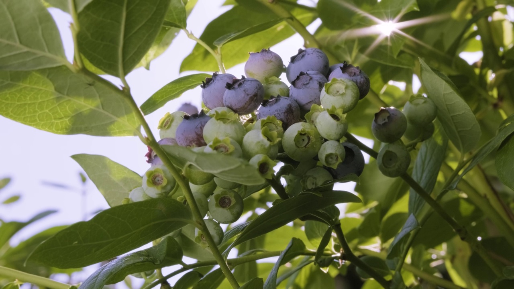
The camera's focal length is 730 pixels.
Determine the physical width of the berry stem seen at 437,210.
0.3 cm
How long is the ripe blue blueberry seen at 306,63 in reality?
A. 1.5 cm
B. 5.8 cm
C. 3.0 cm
A
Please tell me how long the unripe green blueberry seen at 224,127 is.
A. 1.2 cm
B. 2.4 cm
A
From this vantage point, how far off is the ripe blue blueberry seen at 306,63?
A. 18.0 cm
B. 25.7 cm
B
